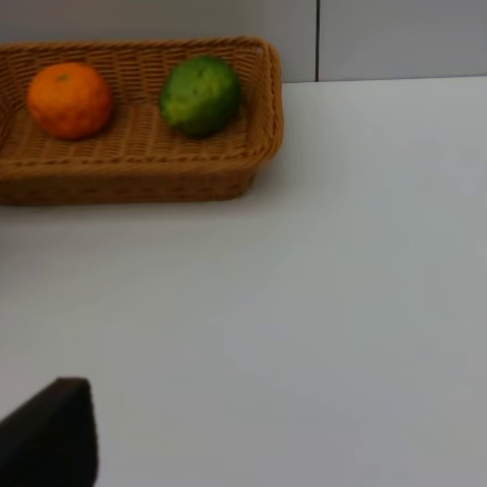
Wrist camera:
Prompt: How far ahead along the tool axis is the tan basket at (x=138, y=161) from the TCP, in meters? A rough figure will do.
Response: 0.38

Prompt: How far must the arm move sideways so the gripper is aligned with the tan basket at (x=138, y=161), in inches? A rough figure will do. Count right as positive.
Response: -5

